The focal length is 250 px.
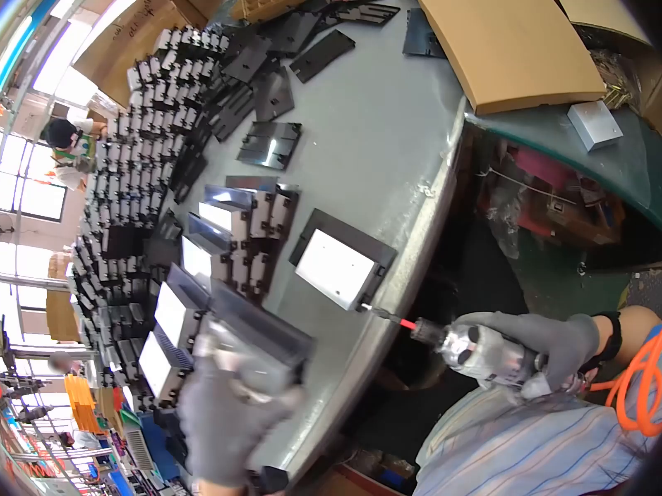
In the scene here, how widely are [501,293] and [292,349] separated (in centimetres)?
47.0

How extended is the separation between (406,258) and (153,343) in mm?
366

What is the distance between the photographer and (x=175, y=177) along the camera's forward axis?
0.553 m

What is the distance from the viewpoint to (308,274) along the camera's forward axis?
1.006 ft

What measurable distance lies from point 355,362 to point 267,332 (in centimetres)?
15.6

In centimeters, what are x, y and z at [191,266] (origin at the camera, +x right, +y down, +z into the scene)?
(-19.6, 2.7, 31.8)

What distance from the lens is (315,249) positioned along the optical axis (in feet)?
1.007

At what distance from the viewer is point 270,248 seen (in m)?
0.364

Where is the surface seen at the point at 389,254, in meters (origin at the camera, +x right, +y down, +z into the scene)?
(0.069, 0.007, 0.293)

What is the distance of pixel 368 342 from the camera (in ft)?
1.005

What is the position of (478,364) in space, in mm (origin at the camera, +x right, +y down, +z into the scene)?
(111, 87, 152)

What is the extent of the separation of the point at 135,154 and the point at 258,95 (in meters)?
0.348

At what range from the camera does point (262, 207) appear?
0.322 metres

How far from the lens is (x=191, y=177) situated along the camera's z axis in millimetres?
512

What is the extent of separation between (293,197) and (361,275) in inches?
6.34

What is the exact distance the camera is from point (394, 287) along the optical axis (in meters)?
0.297

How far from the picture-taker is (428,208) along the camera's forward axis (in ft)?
0.953
